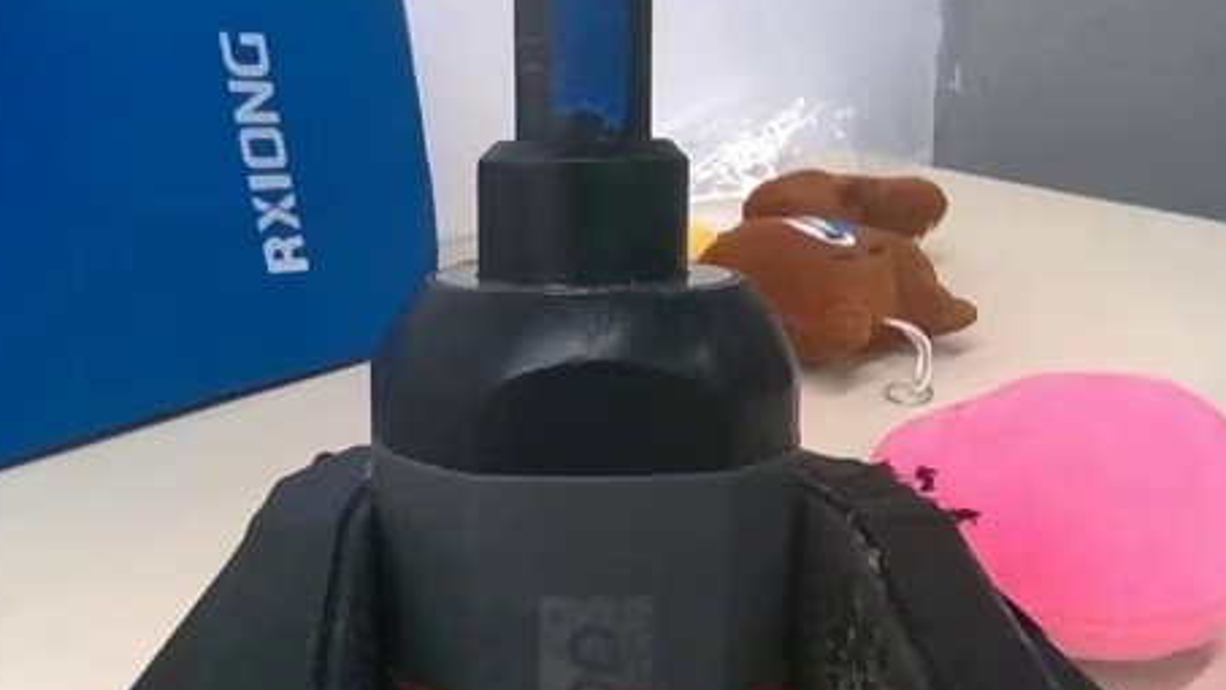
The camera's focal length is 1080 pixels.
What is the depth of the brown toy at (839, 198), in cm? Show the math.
Real size ~ 9.3 cm
Edge pixels: (758, 188), (946, 213)
Size in pixels = sqrt((946 - 758)**2 + (213 - 188)**2) = 190 px
Depth = focal length * real size / size in pixels = 1080 * 9.3 / 190 = 52.9 cm
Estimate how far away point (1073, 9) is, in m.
0.73
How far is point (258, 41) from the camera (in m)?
0.42
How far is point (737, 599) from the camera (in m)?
0.08
